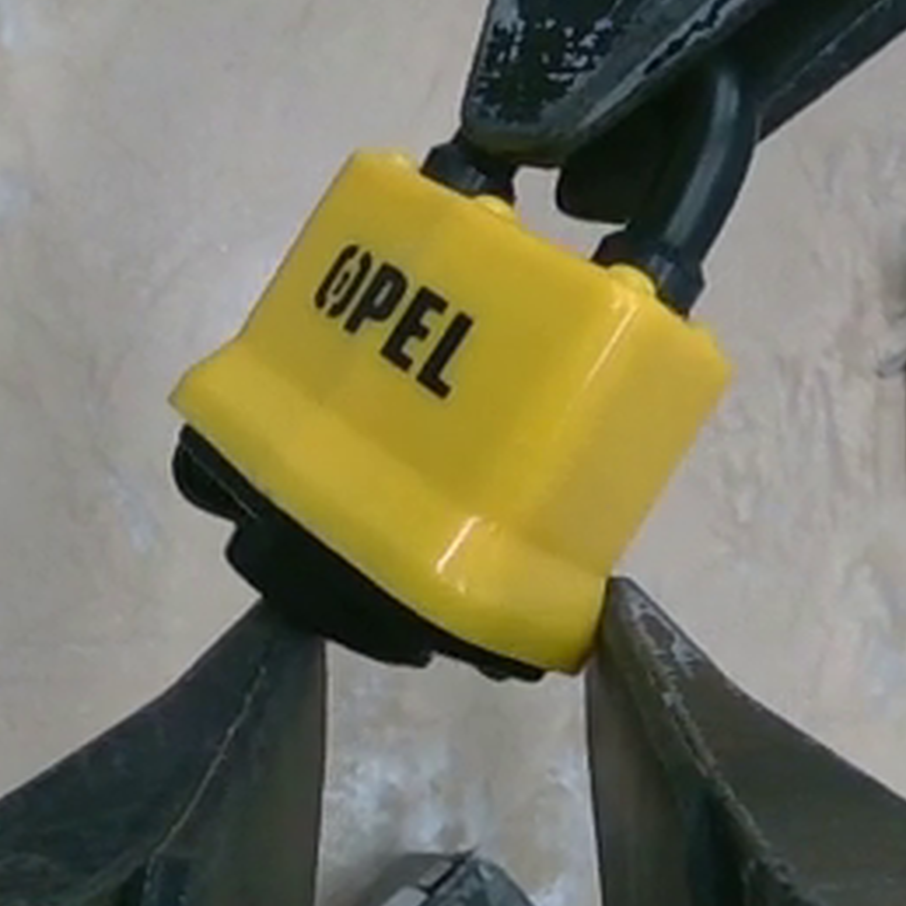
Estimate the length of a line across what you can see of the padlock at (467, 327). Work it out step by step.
Physical size ~ 4.4 cm
Edge pixels: (298, 239), (692, 444)
Size in the image = sqrt((692 - 298)**2 + (444 - 239)**2) = 444 px
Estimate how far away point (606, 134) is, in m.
0.14
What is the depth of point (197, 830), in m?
0.08
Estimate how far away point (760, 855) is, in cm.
7.4
